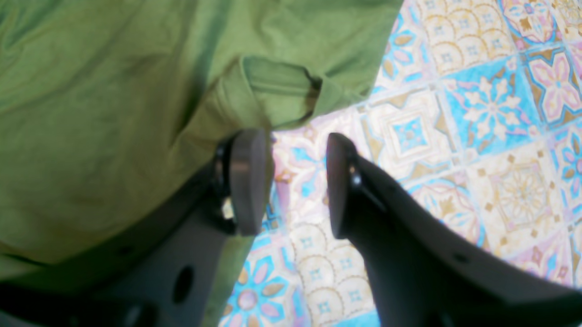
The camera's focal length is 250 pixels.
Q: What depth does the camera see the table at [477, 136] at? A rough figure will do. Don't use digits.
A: Twenty-four centimetres
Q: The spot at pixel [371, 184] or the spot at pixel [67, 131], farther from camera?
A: The spot at pixel [67, 131]
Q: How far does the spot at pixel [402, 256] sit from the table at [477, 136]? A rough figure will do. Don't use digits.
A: Twenty-three centimetres
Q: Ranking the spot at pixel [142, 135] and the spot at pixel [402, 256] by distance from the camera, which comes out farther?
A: The spot at pixel [142, 135]
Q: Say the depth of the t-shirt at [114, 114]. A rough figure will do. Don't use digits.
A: Twenty centimetres
